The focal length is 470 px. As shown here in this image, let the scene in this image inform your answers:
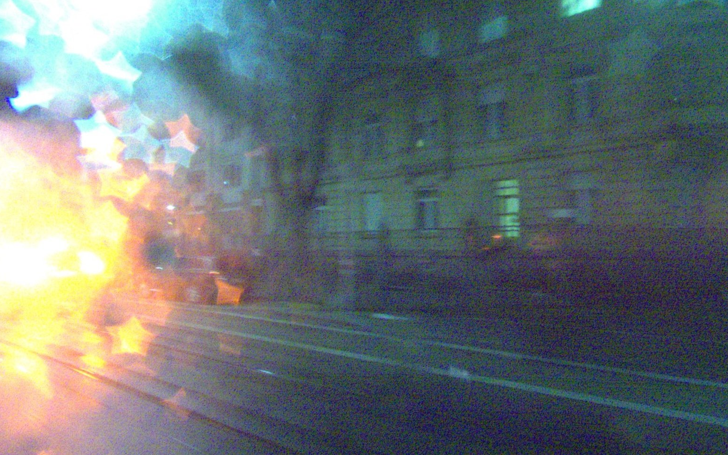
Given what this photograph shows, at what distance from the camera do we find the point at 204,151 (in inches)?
1241

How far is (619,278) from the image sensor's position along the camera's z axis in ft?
43.7

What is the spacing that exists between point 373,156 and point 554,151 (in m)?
8.37

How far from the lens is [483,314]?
34.8 feet

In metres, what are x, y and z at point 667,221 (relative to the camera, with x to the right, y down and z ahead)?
(9.76, -0.18, 16.20)

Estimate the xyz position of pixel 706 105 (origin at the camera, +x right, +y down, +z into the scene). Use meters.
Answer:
(10.40, -3.61, 15.41)

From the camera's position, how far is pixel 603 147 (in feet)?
56.0

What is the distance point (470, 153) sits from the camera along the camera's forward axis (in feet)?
66.0

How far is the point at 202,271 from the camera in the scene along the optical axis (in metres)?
13.2

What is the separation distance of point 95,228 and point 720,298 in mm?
49814

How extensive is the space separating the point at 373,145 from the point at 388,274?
40.6ft

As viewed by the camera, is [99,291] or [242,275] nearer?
[99,291]

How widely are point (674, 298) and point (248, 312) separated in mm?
10557

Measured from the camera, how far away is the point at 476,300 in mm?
12970

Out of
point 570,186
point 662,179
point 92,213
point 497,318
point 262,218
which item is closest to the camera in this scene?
point 497,318

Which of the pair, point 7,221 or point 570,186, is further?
point 7,221

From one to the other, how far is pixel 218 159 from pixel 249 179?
3.48 meters

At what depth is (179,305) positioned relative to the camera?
12932mm

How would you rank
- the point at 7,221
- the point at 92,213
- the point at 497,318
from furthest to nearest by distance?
the point at 92,213, the point at 7,221, the point at 497,318

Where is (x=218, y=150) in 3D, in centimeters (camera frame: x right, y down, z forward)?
(-956, -490, 3029)

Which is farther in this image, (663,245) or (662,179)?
(662,179)

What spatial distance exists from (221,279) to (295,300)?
2200mm

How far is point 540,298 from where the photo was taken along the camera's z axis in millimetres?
12446
